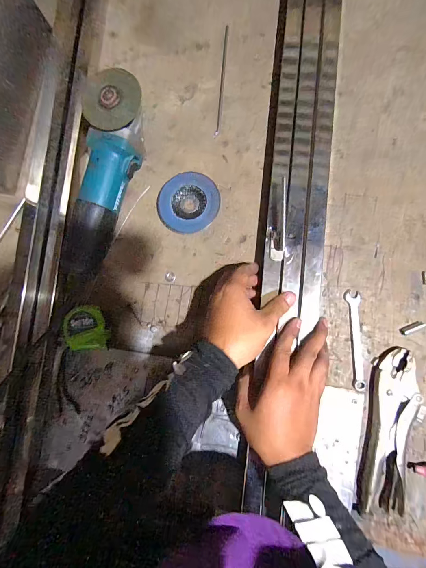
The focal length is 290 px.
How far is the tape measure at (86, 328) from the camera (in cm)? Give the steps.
Edges: (61, 331), (109, 331)
Real size parallel to the image plane ≈ 7.3 cm
Size in pixels = 109 - 61 = 48 px
Depth = focal length × real size / size in pixels = 290 × 7.3 / 48 = 44.1 cm
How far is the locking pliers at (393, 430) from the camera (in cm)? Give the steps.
Edges: (402, 347), (381, 509)
Real size parallel to the image plane ≈ 22.3 cm
Size in pixels = √((402 - 381)² + (509 - 347)²) = 163 px
Depth = focal length × real size / size in pixels = 290 × 22.3 / 163 = 39.7 cm
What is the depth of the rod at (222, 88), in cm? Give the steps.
Edges: (227, 24), (216, 136)
Real size parallel to the image plane ≈ 18.4 cm
Size in pixels = √((227 - 216)² + (136 - 24)²) = 113 px
Depth = focal length × real size / size in pixels = 290 × 18.4 / 113 = 47.2 cm
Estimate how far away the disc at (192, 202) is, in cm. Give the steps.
Edges: (156, 202), (220, 202)
Real size parallel to the image plane ≈ 10.2 cm
Size in pixels = 220 - 156 = 64 px
Depth = focal length × real size / size in pixels = 290 × 10.2 / 64 = 46.2 cm
